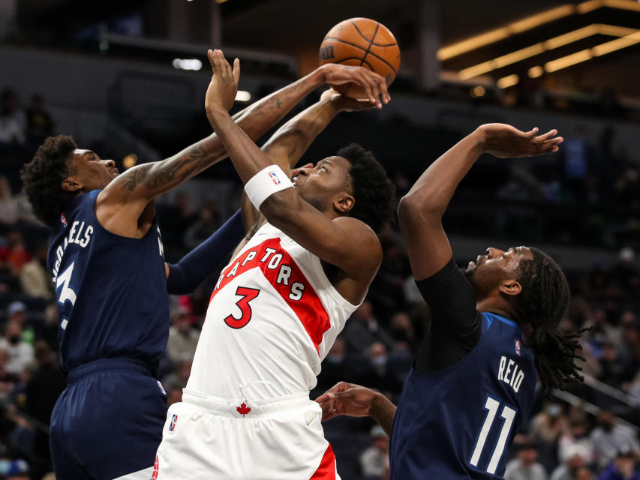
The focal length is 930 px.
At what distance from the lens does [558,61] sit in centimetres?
2602

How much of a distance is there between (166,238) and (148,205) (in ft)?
35.0

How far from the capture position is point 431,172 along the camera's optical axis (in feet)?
11.3

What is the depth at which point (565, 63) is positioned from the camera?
2610cm

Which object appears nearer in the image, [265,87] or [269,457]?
[269,457]

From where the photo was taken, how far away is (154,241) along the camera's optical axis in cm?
411

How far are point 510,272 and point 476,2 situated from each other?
65.6 ft

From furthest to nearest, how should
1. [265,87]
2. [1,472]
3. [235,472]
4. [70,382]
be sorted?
[265,87] → [1,472] → [70,382] → [235,472]

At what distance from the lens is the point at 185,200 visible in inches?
596

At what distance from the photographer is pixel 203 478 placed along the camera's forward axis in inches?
128

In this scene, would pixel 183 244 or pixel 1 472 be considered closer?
pixel 1 472

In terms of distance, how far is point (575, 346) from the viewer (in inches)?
145

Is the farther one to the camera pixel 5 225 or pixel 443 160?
pixel 5 225

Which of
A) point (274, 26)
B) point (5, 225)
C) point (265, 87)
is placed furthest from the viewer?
point (274, 26)

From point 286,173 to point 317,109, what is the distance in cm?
40

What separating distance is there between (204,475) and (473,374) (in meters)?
1.05

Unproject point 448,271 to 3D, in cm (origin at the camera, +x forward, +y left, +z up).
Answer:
(336, -46, -11)

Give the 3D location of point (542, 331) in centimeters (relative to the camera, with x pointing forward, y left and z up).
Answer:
(363, -86, -36)

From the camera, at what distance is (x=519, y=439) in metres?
11.2

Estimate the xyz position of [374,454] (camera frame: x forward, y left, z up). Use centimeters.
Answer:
(1016, -60, -233)

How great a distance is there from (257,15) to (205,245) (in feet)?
61.9

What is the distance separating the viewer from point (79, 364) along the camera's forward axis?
156 inches

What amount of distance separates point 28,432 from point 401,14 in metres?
15.8
